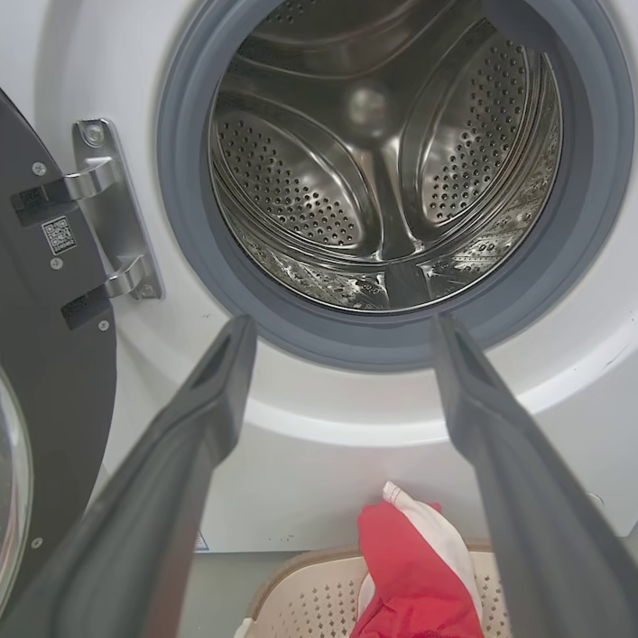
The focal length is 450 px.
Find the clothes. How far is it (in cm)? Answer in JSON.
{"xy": [413, 574], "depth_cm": 42.1}
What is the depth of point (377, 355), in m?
0.41
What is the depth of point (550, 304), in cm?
37.6
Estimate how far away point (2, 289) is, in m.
0.25
